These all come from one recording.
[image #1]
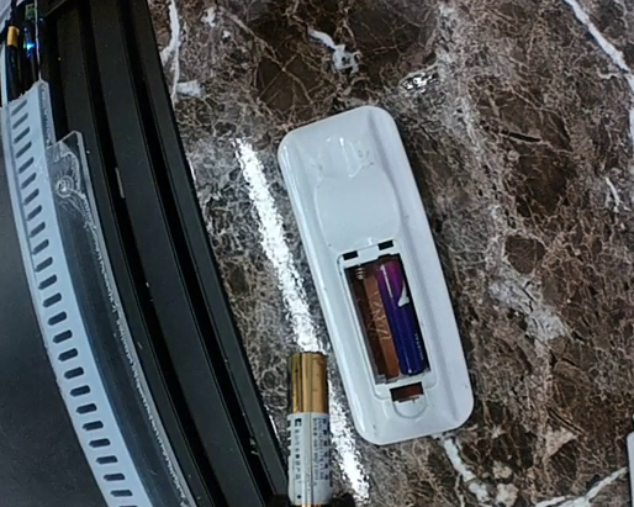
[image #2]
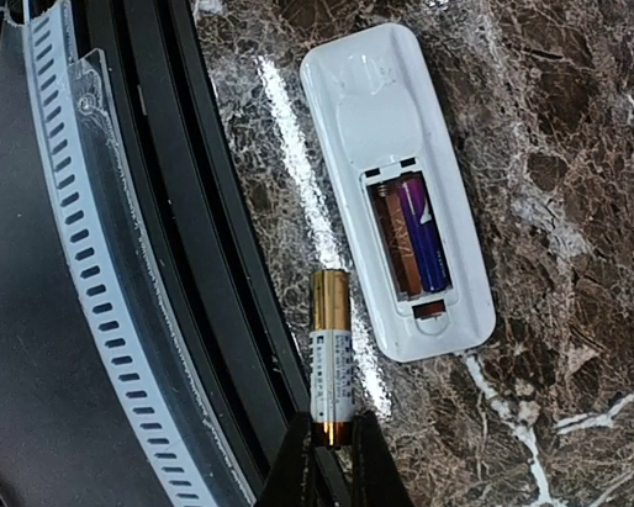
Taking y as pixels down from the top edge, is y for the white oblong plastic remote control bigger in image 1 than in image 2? Yes
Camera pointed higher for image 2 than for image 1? No
